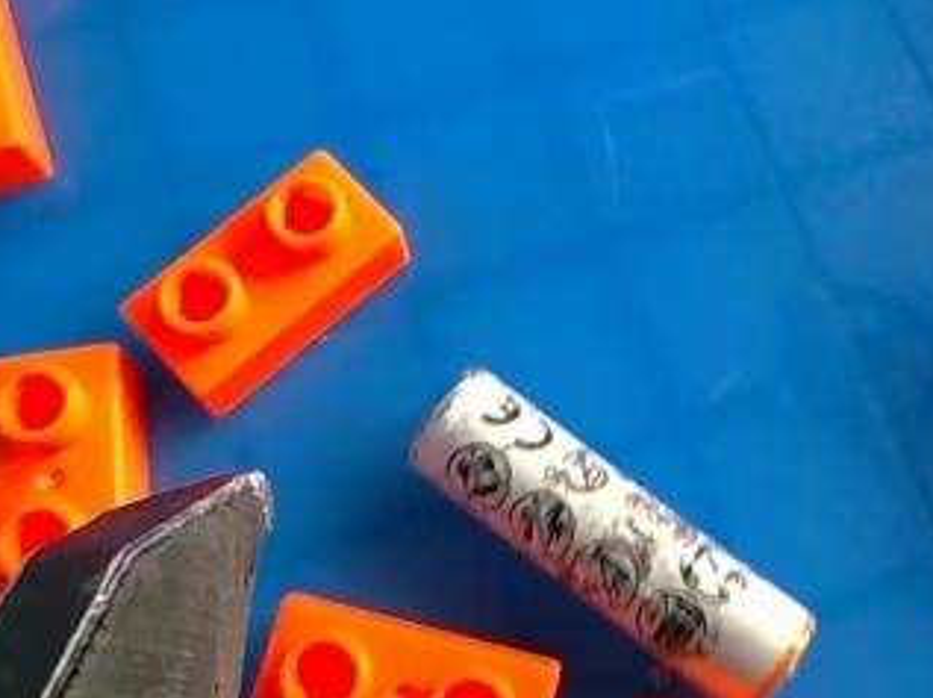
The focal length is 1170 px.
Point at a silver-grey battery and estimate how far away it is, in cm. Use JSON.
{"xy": [713, 622], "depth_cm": 12.4}
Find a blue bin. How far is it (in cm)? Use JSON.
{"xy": [740, 42], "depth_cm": 16.4}
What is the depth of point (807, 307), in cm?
15.2
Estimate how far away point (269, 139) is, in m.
0.16
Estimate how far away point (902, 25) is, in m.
0.17
